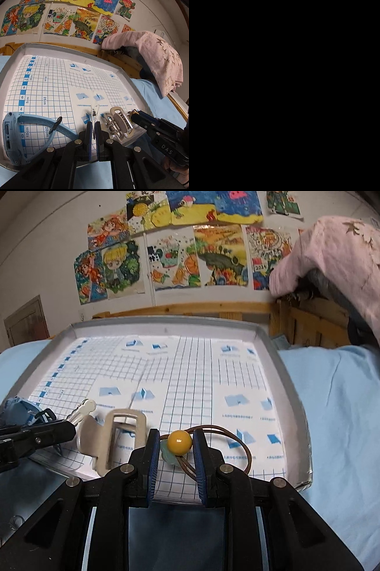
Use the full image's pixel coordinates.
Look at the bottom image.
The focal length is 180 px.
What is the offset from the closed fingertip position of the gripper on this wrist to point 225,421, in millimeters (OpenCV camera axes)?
(45, -3, 44)

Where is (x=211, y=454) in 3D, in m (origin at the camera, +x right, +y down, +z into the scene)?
(0.012, 0.040, 0.093)

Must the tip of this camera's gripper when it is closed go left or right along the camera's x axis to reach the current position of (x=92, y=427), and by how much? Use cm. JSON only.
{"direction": "left", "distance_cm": 6.4}

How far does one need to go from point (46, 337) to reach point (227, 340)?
5.359ft

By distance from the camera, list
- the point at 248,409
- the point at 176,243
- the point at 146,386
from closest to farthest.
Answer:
the point at 248,409
the point at 146,386
the point at 176,243

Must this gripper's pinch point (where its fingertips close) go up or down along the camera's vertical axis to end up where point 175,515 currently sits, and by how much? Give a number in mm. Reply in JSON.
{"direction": "down", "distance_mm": 58}

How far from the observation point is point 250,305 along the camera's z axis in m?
0.84

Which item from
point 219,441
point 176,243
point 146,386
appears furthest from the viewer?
point 176,243

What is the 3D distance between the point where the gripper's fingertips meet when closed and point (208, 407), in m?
0.07

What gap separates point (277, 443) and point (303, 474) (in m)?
0.05

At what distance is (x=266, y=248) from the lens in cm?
69.5

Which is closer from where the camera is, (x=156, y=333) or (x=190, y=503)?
(x=190, y=503)

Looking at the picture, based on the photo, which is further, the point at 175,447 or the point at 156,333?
the point at 156,333

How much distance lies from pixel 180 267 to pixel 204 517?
102.0cm

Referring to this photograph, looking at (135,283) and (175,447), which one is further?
(135,283)

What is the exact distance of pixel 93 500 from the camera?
58 millimetres

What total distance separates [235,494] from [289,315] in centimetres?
91.6

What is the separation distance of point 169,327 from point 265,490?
10.62 inches

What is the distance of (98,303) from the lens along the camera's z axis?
99.1cm

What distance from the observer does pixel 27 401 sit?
5.66 inches

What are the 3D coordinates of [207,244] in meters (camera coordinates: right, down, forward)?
(0.110, -0.713, 0.744)

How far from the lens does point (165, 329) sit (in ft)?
0.95

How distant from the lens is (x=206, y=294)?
889mm

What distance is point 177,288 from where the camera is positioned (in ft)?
2.94

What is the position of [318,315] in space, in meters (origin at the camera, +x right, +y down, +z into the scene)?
(0.475, -0.242, 0.505)

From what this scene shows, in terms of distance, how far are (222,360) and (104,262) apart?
1.09m

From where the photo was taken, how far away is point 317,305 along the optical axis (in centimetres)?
50.2
